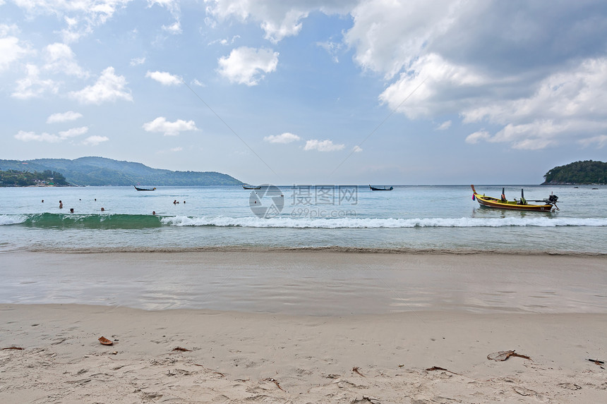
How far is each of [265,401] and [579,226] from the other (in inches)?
831

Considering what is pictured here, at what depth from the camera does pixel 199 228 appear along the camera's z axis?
16500mm

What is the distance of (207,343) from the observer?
377cm

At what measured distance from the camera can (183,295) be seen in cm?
588

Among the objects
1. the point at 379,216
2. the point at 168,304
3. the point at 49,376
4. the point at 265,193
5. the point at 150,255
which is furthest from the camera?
the point at 265,193

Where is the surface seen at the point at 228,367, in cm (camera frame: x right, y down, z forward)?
(-83, 183, 312)

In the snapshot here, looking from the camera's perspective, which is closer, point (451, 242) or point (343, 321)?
point (343, 321)

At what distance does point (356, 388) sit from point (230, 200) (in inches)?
1847

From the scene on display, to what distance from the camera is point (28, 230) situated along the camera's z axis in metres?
15.6

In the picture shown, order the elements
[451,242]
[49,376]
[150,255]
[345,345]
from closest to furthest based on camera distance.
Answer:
[49,376], [345,345], [150,255], [451,242]

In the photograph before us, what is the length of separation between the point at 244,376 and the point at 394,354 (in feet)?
5.84

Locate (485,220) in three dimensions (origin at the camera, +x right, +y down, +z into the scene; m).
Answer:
(11.01, 1.11, 17.17)

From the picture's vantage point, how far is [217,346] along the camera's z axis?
3672mm

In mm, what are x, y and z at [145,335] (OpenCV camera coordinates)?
(-2235, 1890, 4016)

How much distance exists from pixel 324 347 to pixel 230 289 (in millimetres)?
3277

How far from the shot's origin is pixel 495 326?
428cm

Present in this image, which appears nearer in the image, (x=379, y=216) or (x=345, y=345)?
(x=345, y=345)

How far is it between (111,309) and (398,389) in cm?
505

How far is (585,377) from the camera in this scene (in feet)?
9.37

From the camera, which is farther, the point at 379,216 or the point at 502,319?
the point at 379,216

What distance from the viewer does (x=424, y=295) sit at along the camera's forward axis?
232 inches

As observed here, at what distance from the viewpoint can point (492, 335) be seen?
157 inches

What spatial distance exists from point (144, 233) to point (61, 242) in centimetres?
337
